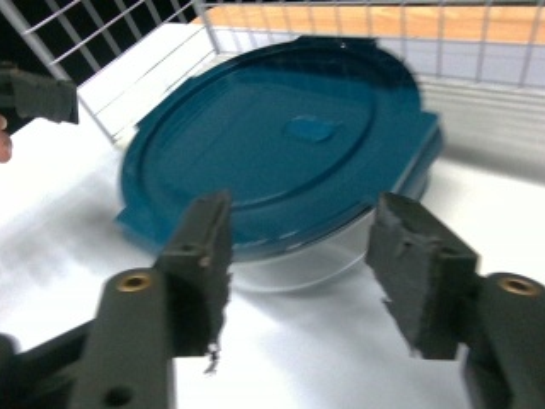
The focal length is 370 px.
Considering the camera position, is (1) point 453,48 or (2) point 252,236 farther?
(1) point 453,48

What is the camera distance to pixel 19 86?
0.672 feet

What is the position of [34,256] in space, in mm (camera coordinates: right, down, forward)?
(-191, 42, 292)

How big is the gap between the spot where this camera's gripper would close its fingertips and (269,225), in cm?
2.9

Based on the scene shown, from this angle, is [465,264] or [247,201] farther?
[247,201]

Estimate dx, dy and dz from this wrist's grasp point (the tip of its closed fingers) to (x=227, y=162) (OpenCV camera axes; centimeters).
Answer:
(-2.8, -2.6, 6.0)

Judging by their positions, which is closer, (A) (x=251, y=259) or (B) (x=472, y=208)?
(A) (x=251, y=259)

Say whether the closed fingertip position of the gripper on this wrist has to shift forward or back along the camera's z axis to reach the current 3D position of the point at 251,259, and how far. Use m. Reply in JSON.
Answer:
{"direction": "forward", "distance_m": 0.024}

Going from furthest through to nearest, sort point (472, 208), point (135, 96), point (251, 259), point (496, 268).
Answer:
point (135, 96) > point (472, 208) > point (496, 268) > point (251, 259)

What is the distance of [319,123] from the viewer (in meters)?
0.171

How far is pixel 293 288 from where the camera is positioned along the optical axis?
205mm

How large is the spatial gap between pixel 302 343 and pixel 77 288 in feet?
0.547

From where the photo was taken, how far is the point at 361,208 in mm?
122

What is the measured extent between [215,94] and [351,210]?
0.126 metres

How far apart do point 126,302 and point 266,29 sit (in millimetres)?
414

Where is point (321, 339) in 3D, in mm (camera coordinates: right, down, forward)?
(24, 67, 184)

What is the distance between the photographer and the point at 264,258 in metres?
0.137

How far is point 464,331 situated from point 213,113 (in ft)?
0.543

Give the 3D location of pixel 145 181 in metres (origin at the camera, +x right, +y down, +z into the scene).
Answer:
(-0.062, -0.011, 0.180)

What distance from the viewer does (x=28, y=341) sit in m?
0.237

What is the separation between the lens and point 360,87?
17.8 cm

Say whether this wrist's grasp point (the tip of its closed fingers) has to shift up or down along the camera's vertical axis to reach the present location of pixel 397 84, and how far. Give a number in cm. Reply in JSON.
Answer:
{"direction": "up", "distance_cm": 6.2}

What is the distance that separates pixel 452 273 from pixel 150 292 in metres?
0.056

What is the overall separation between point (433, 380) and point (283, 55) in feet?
0.595

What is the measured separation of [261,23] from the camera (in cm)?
44.1

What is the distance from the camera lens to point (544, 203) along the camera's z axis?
18.2 cm

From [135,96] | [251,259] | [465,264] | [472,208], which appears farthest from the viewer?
[135,96]
